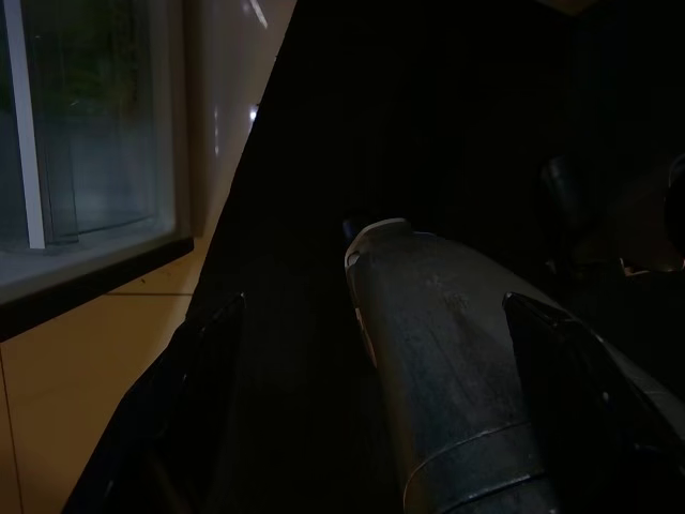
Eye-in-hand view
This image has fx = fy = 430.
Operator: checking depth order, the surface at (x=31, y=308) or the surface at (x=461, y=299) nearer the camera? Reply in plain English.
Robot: It's the surface at (x=461, y=299).
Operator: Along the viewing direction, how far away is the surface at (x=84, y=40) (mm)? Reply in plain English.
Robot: It's 388 millimetres away.
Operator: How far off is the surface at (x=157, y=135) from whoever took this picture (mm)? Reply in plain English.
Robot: Close to 502 millimetres.
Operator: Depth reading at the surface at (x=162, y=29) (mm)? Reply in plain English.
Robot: The camera is 495 millimetres from the surface at (x=162, y=29).
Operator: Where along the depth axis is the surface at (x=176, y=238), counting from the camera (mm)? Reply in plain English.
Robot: 520 millimetres from the camera.
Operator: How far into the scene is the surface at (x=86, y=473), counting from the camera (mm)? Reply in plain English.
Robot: 61 millimetres or so.
